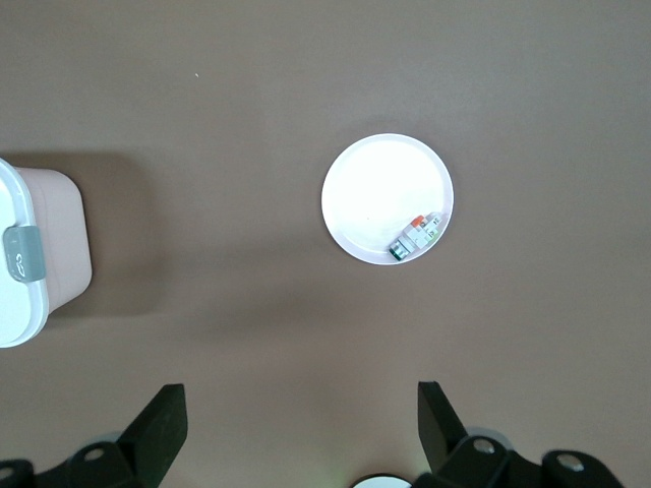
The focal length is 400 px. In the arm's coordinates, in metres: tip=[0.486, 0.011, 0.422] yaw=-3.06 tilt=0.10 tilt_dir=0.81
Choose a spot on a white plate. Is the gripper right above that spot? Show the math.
White plate: at (388, 180)
Going straight down, the gripper lands at: (339, 233)
Error right in the picture ≈ 0.069 m
Error up in the picture ≈ 0.076 m
Picture right, in the arm's axes = (cos(yaw), sin(yaw)) = (cos(-3.06), sin(-3.06)) = (-0.997, -0.082)
Picture up, in the arm's axes = (-sin(yaw), cos(yaw)) = (0.082, -0.997)
Move = error right × picture right + error up × picture up = 0.069 × (-0.997, -0.082) + 0.076 × (0.082, -0.997) = (-0.063, -0.081) m
New position = tip + move = (0.486, 0.011) + (-0.063, -0.081) = (0.423, -0.070) m
Distance to move = √((-0.063)² + (-0.081)²) = 0.103 m
Lined up (within 0.02 m)? 0.103 ≥ 0.02, so no
